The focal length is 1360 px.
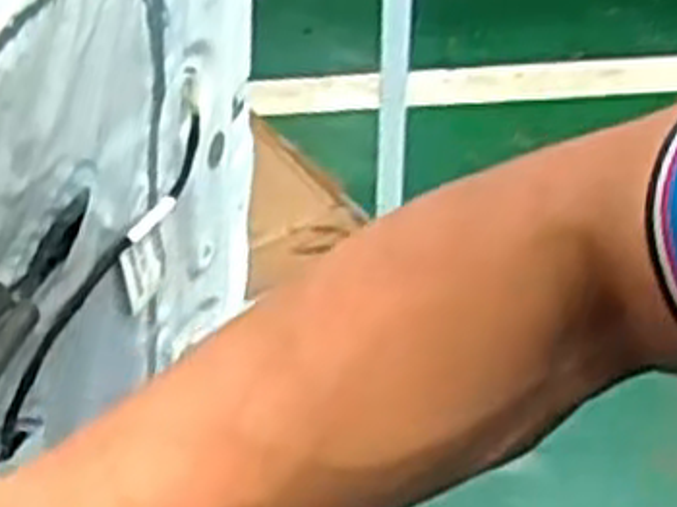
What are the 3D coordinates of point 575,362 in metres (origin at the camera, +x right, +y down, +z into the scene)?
(0.072, 0.033, 0.429)

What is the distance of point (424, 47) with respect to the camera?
2.38 metres

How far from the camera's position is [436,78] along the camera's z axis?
7.671 ft

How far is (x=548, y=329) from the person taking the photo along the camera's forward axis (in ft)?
1.36

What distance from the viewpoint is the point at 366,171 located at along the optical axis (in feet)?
7.58

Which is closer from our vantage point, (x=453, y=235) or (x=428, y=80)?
(x=453, y=235)

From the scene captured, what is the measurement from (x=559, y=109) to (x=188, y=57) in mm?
1692

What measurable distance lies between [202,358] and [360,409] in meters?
0.05

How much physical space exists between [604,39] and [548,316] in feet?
7.26

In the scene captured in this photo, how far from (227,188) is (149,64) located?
18.3 centimetres

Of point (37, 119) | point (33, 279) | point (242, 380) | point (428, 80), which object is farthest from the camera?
point (428, 80)

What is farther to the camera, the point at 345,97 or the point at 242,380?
the point at 345,97

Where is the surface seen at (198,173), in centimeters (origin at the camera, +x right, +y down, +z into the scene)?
(-8.6, -4.9, 82.8)

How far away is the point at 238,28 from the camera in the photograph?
827 millimetres

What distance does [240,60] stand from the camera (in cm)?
84.5

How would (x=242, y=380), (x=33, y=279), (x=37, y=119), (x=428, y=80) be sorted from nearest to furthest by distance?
(x=242, y=380), (x=37, y=119), (x=33, y=279), (x=428, y=80)

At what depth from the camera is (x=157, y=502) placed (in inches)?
15.55

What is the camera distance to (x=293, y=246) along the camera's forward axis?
6.263 ft

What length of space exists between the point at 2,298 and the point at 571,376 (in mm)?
327

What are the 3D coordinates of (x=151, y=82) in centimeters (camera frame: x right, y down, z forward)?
(-10.2, -9.4, 73.4)

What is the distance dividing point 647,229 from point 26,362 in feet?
1.33

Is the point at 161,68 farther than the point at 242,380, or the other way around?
the point at 161,68

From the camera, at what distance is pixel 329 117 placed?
232.4 cm
